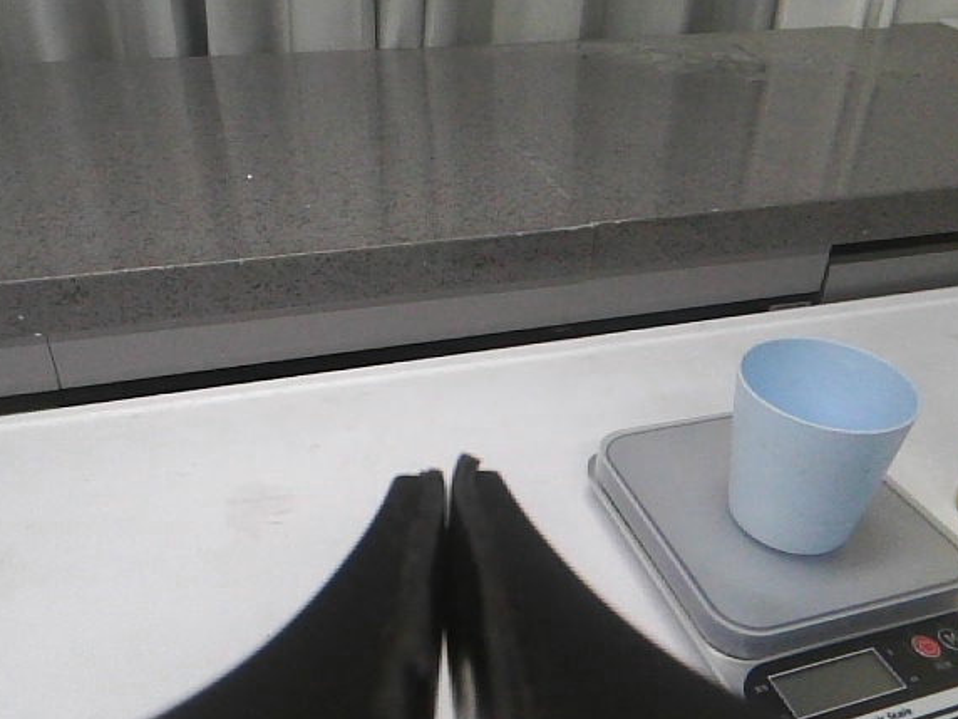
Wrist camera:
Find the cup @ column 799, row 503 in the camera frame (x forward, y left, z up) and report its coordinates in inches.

(14.5, -6.2, -2.9)

